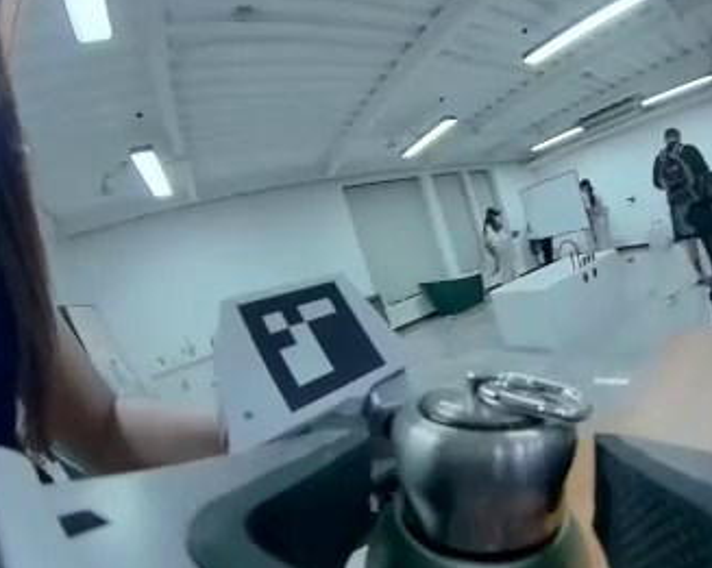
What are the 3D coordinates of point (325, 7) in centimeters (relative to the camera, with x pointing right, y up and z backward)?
(-35.3, 189.6, -198.0)

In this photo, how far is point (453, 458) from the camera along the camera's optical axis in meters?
0.069

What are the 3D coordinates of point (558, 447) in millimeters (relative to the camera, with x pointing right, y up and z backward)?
(46, -41, -64)

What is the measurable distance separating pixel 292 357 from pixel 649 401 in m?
0.610

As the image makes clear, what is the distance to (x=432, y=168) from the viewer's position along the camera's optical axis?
512.9cm

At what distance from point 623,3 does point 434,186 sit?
3818 mm

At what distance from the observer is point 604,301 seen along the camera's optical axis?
9.147 feet

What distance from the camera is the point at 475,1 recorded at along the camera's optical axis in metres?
1.789

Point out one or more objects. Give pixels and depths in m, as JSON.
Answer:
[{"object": "lid", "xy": [480, 473], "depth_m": 0.066}]

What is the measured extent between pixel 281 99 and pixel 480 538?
355.5cm

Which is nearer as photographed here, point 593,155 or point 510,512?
point 510,512

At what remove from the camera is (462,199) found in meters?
5.145

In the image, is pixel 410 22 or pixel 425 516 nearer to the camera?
pixel 425 516

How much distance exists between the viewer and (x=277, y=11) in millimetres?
1951

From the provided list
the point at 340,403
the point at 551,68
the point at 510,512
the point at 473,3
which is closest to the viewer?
the point at 510,512

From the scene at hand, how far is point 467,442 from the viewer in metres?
0.069

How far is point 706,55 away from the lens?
2.052 meters

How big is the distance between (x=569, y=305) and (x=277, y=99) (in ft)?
11.203
